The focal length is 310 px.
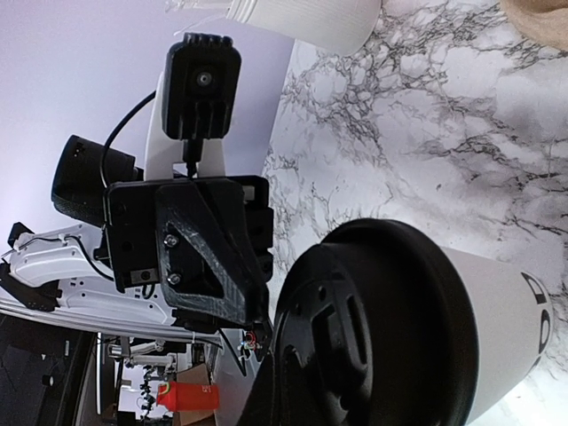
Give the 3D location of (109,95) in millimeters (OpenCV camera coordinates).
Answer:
(-343, -236, 536)

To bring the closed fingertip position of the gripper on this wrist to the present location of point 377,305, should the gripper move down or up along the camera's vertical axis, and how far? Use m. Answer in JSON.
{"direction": "up", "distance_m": 0.031}

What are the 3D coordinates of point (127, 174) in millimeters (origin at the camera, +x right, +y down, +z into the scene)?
(-111, -27, 209)

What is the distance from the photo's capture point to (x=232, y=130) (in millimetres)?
634

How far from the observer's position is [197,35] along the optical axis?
0.125 metres

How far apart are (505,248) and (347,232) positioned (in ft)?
0.366

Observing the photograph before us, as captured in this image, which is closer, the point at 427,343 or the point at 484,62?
the point at 427,343

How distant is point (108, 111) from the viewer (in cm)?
54.7

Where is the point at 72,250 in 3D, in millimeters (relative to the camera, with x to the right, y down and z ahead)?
(-226, 45, 285)

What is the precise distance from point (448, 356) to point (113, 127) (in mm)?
664

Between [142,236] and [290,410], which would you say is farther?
[142,236]

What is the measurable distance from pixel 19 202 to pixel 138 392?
3.623 meters

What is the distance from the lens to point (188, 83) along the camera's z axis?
0.440 feet

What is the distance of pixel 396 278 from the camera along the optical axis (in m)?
0.068

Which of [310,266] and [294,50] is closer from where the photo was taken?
[310,266]

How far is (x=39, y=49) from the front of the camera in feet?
1.474

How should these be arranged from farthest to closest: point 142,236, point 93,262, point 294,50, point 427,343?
point 294,50 > point 93,262 > point 142,236 > point 427,343

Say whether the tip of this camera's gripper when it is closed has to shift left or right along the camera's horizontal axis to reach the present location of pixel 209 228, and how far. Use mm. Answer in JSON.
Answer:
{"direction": "left", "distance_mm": 29}

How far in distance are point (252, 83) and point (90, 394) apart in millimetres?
5329

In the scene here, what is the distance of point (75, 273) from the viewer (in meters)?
0.301

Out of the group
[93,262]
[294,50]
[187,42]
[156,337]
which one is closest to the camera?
[187,42]

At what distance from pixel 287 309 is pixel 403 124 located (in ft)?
0.651

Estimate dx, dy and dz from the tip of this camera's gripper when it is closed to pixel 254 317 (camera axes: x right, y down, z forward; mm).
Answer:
(-9, -14, 10)

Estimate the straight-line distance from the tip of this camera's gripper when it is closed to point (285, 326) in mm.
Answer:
17

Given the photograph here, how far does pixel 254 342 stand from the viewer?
1.555 ft

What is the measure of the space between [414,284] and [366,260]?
0.044 ft

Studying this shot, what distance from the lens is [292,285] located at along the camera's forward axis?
0.347 feet
